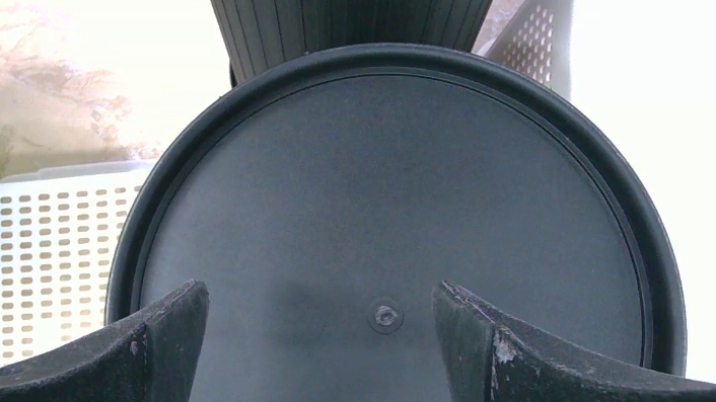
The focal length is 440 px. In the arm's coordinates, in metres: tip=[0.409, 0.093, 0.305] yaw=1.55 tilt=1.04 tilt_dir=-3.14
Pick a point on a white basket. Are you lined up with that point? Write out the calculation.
White basket: at (26, 232)
Where the gripper would land, going straight down: (324, 292)
Error right in the picture: about -0.249 m
Error up in the picture: about 0.054 m
Picture right, in the arm's axes = (cos(yaw), sin(yaw)) = (cos(1.55), sin(1.55)) = (0.021, 1.000)
Picture up, in the arm's axes = (-sin(yaw), cos(yaw)) = (-1.000, 0.021)
Move = error right * picture right + error up * picture up = -0.249 * (0.021, 1.000) + 0.054 * (-1.000, 0.021) = (-0.059, -0.248) m
Goal = tip + move = (0.409, 0.093) + (-0.059, -0.248) = (0.350, -0.155) m
Distance to move = sqrt((-0.059)^2 + (-0.248)^2) = 0.255 m
Lined up (within 0.02 m)? 0.255 >= 0.02, so no
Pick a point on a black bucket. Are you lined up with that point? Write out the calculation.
Black bucket: at (391, 170)
Where the gripper would land, going straight down: (324, 292)
Error right in the picture: about 0.031 m
Error up in the picture: about 0.054 m
Picture right, in the arm's axes = (cos(yaw), sin(yaw)) = (cos(1.55), sin(1.55)) = (0.021, 1.000)
Picture up, in the arm's axes = (-sin(yaw), cos(yaw)) = (-1.000, 0.021)
Move = error right * picture right + error up * picture up = 0.031 * (0.021, 1.000) + 0.054 * (-1.000, 0.021) = (-0.053, 0.032) m
Goal = tip + move = (0.409, 0.093) + (-0.053, 0.032) = (0.356, 0.125) m
Distance to move = sqrt((-0.053)^2 + 0.032^2) = 0.062 m
Lined up (within 0.02 m)? 0.062 >= 0.02, so no
